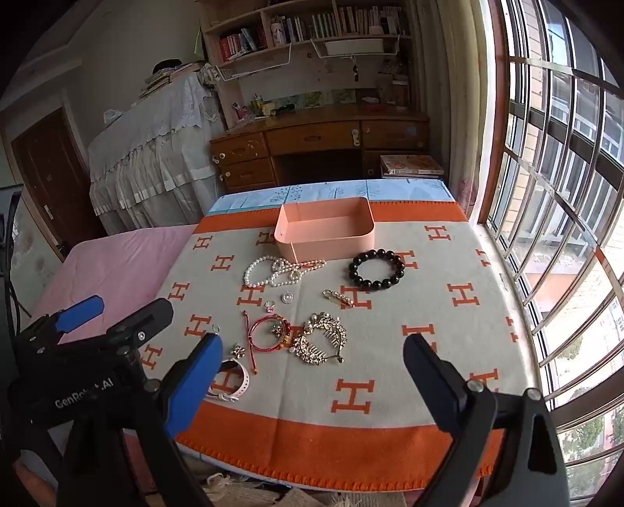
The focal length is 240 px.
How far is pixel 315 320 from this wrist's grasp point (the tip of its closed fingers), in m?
0.211

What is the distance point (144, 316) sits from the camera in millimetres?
111

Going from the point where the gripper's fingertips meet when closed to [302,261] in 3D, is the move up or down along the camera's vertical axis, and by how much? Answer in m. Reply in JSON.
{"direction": "up", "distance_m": 0.049}

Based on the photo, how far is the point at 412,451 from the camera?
191mm

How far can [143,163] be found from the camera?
1.194 meters

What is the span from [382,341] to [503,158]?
93.0cm

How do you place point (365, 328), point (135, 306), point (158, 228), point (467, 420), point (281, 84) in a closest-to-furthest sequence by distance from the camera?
point (467, 420), point (365, 328), point (135, 306), point (158, 228), point (281, 84)

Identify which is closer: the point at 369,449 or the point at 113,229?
the point at 369,449

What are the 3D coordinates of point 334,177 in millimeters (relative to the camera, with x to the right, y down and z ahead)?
(143, -614, 1523)

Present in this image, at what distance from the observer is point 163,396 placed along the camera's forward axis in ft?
0.208

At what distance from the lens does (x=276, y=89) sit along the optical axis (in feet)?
4.266

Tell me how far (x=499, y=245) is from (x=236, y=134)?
1402mm

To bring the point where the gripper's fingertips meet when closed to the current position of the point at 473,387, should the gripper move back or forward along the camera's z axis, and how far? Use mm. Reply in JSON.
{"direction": "back", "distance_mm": 64}

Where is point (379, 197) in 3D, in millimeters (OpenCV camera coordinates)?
(159, -171, 536)

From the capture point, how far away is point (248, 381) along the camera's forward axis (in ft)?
0.925

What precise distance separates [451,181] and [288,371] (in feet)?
2.810

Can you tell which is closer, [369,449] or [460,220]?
[369,449]

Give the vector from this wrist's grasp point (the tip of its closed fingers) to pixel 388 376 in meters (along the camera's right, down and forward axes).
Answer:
(0.092, 0.096, 0.134)

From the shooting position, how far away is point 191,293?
0.420 metres

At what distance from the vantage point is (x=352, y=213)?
0.490m

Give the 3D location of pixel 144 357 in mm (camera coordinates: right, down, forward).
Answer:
(-306, 161, 332)

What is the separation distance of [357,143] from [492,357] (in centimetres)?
110.5

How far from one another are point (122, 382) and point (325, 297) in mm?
311

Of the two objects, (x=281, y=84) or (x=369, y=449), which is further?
(x=281, y=84)

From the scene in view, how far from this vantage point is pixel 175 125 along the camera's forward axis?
107.8 cm

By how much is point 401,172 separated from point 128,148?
1.816 metres

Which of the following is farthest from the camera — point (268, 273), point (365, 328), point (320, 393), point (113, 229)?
point (113, 229)
